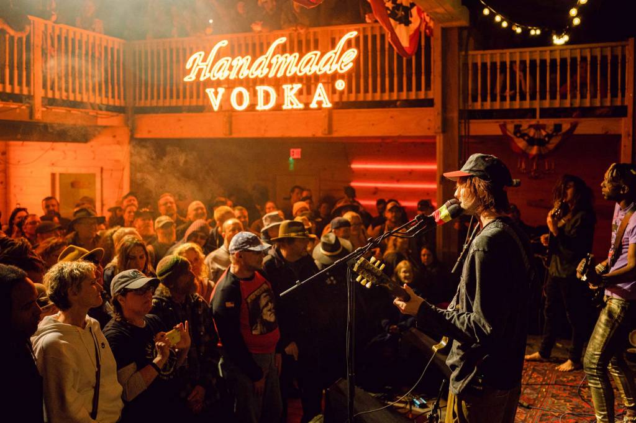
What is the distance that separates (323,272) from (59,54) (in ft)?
32.2

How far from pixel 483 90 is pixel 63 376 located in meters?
10.2

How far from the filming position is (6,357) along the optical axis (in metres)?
2.64

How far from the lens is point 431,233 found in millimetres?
11305

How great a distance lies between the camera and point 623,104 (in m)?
9.87

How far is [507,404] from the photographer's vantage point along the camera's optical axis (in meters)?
3.19

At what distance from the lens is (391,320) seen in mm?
7012

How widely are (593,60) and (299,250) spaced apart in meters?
7.55

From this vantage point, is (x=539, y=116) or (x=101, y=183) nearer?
(x=539, y=116)

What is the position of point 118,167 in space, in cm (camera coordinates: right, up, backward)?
(-450, 99, -1408)

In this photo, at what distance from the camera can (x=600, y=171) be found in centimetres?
1309

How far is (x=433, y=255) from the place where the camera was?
27.6ft

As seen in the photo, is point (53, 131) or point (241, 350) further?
point (53, 131)

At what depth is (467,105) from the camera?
1088cm

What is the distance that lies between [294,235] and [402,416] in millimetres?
2089

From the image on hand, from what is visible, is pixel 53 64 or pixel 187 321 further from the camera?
pixel 53 64

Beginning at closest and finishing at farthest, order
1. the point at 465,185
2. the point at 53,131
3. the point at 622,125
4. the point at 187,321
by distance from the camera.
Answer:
the point at 465,185 → the point at 187,321 → the point at 622,125 → the point at 53,131

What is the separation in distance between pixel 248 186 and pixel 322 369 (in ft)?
35.5

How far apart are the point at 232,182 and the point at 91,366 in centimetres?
1327

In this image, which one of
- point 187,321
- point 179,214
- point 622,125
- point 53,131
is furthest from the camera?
point 179,214

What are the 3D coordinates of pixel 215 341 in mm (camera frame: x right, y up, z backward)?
(-787, -1000, -4816)

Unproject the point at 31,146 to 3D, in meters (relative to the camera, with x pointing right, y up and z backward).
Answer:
(-6.19, 1.41, -13.53)

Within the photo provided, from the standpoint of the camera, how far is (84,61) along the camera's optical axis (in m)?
12.1
